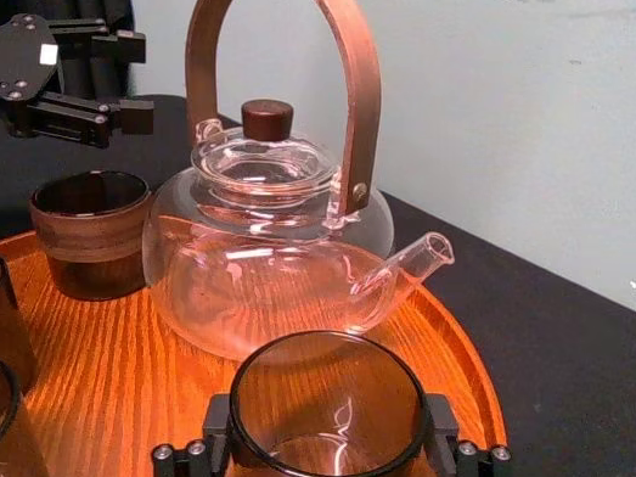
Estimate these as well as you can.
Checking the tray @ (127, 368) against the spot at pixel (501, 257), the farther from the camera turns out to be the spot at pixel (501, 257).
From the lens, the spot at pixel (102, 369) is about 24.4 centimetres away.
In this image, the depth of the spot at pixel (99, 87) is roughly 93.7 centimetres.
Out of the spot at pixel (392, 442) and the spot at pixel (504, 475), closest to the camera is the spot at pixel (504, 475).
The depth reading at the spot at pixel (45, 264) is 32.7 centimetres.
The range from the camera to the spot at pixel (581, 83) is 32.8 centimetres.
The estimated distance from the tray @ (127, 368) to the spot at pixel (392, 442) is 14.5 centimetres.
